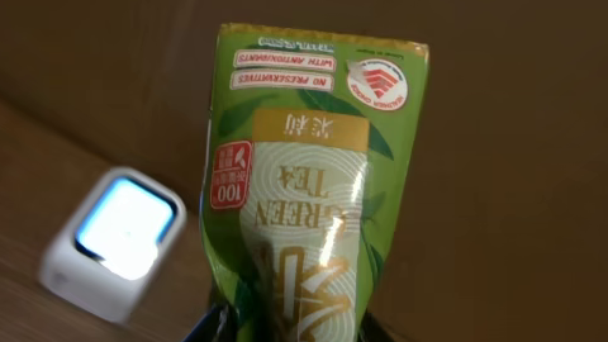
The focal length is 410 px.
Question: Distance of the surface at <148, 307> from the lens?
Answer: Roughly 41.8 cm from the viewpoint.

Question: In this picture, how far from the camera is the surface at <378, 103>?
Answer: It's roughly 8.2 cm from the lens.

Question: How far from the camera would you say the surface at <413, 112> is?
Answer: About 8.5 cm from the camera.

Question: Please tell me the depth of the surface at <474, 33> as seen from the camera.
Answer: About 29.1 cm.

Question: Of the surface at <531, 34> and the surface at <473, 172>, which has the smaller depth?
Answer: Looks like the surface at <531, 34>.

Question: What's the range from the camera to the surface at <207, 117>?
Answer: Its depth is about 41.8 cm.

